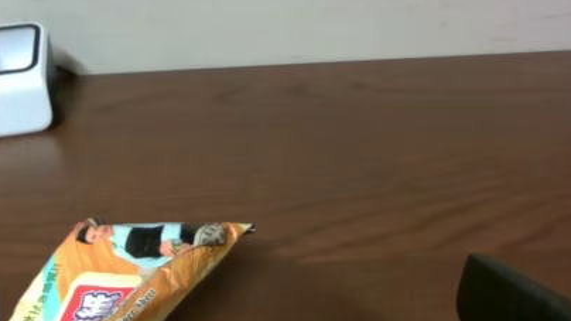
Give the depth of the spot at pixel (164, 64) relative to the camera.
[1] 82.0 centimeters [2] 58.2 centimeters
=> [2]
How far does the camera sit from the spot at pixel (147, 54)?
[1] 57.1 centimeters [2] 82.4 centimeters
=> [1]
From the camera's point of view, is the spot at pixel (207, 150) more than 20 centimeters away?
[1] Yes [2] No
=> [1]
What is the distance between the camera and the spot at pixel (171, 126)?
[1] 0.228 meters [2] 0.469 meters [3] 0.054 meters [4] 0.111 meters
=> [2]
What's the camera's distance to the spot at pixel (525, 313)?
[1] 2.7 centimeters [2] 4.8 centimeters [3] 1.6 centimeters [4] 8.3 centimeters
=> [4]
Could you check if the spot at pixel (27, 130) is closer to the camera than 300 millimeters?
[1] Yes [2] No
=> [2]
